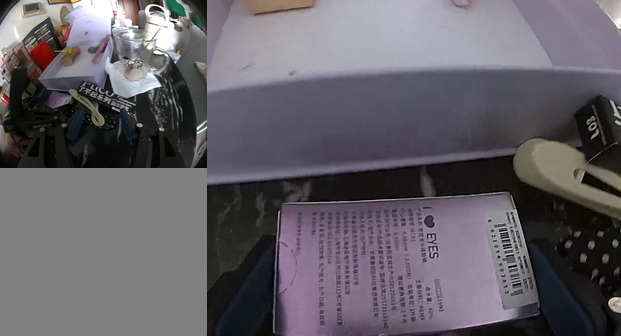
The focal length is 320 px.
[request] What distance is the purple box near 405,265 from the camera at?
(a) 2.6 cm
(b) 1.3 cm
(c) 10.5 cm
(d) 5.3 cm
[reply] (c)
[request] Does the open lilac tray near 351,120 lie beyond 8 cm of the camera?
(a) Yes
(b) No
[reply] (a)
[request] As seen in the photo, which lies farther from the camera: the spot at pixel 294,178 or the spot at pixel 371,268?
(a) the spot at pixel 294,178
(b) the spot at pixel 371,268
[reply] (a)
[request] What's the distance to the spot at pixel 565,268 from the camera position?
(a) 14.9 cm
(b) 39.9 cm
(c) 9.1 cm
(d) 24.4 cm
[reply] (c)
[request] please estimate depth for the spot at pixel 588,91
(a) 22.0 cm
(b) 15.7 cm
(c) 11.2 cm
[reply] (c)
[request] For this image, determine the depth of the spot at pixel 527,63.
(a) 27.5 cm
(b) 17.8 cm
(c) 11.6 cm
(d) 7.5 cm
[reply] (b)
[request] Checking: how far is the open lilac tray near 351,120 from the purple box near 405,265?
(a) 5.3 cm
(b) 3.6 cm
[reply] (a)
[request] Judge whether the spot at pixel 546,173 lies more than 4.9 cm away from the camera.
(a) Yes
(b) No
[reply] (a)
